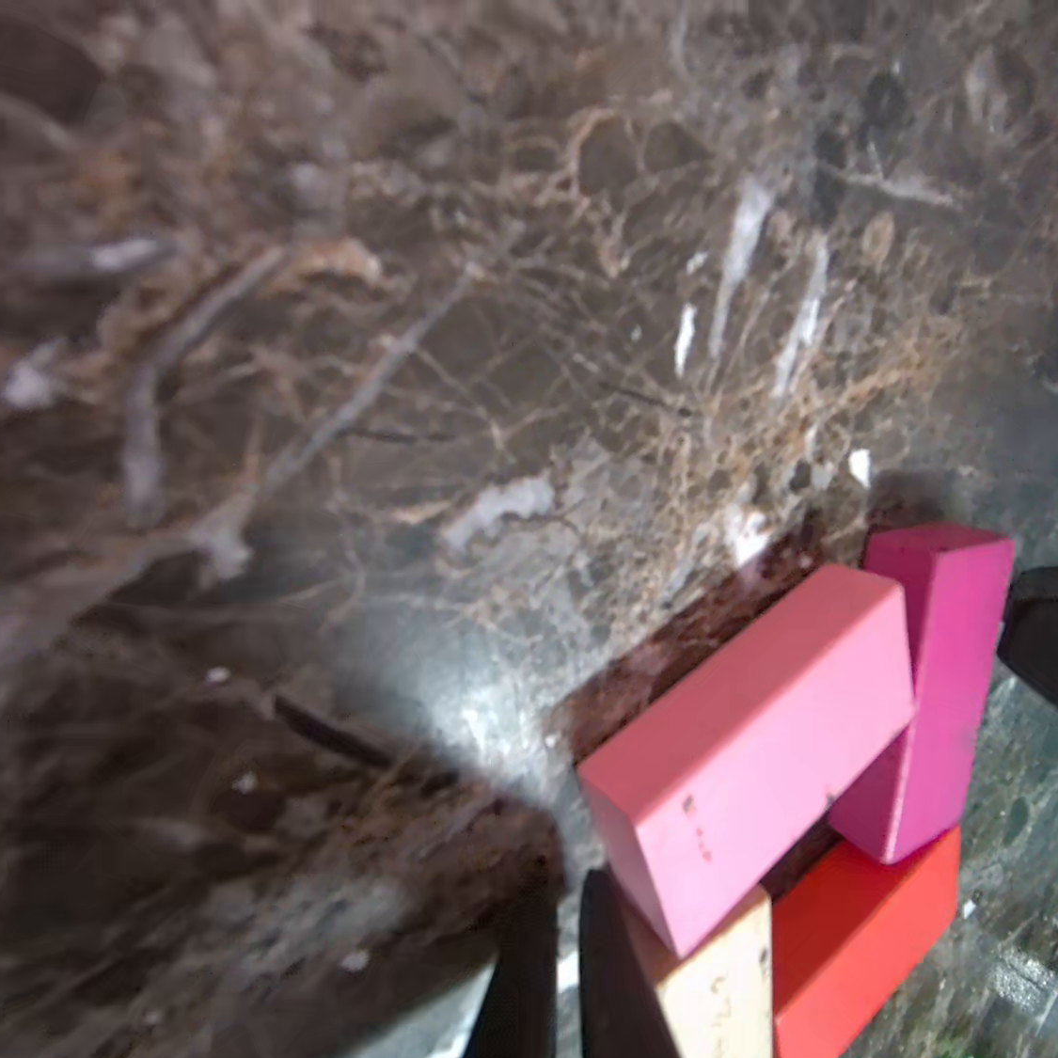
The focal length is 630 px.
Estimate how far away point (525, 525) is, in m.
0.082
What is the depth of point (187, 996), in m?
0.071
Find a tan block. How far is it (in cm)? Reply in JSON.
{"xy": [712, 989], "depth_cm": 10.1}
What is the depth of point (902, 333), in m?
0.116
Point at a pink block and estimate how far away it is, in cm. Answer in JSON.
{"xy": [737, 758], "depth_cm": 9.0}
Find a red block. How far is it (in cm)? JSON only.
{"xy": [862, 919], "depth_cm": 12.5}
